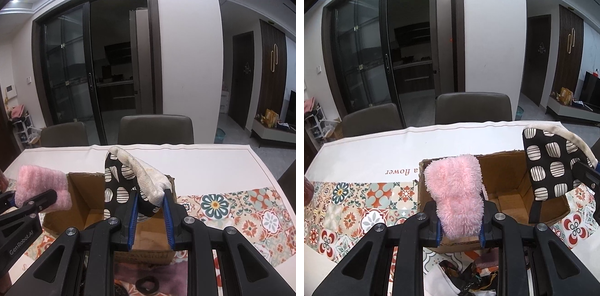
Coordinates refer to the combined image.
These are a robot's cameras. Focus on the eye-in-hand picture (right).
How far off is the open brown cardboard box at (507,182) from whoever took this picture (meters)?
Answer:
0.315 meters.
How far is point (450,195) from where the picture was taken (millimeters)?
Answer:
88 millimeters.
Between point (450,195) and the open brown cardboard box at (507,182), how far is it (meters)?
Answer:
0.270 meters.
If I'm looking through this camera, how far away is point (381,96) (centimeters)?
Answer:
142.6 centimeters.
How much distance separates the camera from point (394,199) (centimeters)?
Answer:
35.9 centimeters.
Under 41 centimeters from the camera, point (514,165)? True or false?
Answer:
True.
